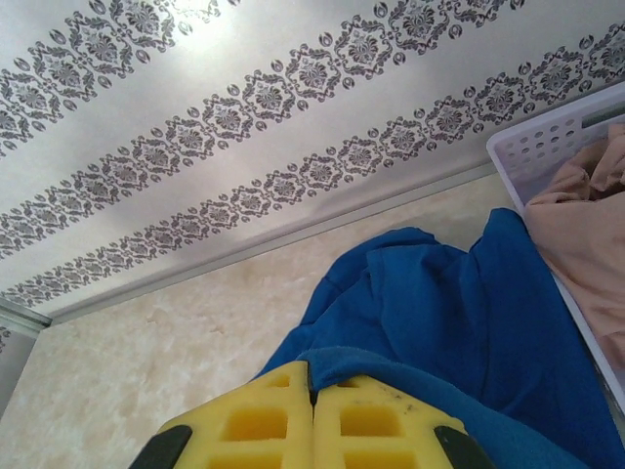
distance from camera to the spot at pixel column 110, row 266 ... 704 millimetres
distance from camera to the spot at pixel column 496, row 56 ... 408 millimetres
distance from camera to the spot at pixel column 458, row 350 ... 355 millimetres
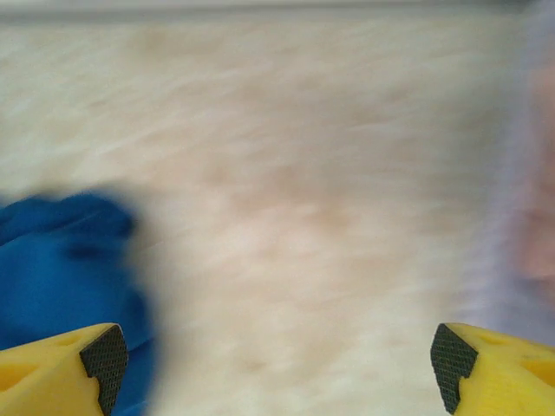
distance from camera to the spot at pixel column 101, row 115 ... 356 millimetres
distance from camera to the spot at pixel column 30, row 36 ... 412 millimetres
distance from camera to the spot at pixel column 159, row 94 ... 355 millimetres
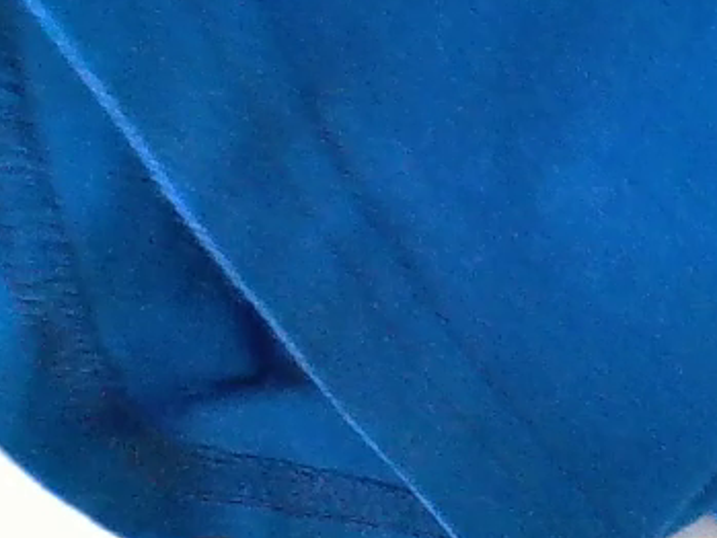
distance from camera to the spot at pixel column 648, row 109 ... 107 millimetres
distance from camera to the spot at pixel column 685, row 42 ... 107 millimetres
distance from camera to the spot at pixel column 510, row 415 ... 114 millimetres
